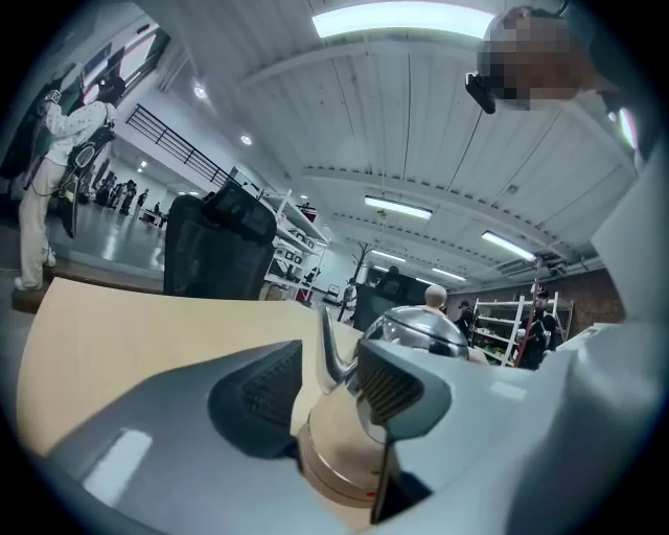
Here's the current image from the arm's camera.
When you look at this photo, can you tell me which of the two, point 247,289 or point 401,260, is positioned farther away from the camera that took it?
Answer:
point 401,260
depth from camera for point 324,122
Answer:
1.42 metres
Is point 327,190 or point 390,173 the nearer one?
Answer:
point 390,173
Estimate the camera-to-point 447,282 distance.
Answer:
3.83 metres
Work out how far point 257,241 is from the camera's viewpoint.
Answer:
0.57 metres
